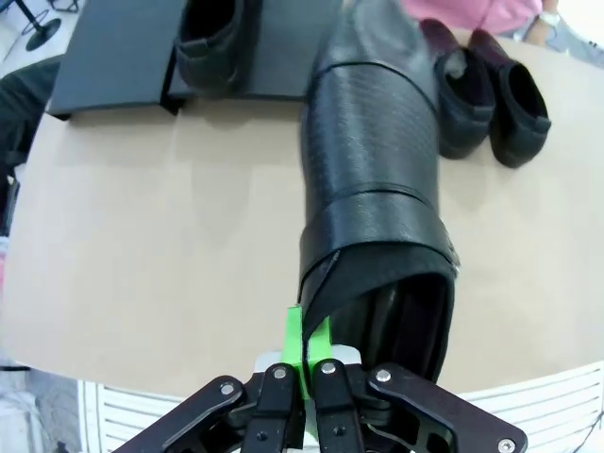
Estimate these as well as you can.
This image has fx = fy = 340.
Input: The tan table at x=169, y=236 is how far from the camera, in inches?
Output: 16.1 inches
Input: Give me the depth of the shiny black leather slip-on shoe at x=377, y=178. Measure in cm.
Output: 13.1 centimetres
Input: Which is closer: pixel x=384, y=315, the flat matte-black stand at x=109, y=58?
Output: pixel x=384, y=315
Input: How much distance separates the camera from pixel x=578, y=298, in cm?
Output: 38.1 centimetres
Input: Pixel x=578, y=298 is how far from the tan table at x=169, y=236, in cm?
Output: 57.9 centimetres
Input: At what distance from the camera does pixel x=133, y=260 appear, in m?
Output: 0.399 metres
